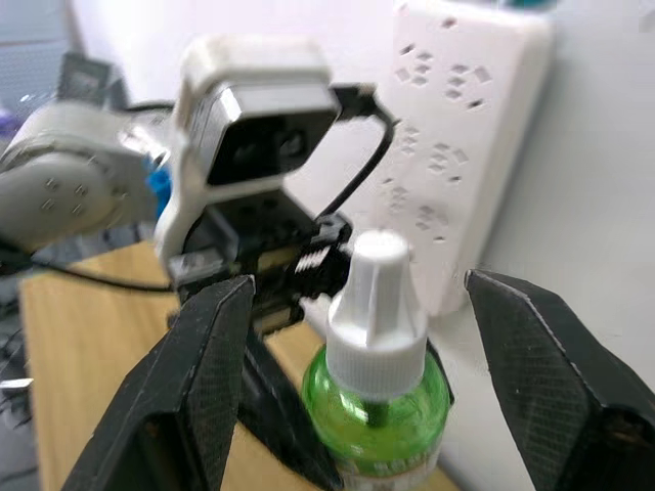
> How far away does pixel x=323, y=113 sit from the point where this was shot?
5.5 in
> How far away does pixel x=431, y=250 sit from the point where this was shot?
9.7 in
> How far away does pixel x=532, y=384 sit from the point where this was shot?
2.9 in
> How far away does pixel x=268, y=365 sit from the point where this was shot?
4.7 in
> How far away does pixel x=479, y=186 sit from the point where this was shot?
8.4 in
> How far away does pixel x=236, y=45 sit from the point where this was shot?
4.9 in
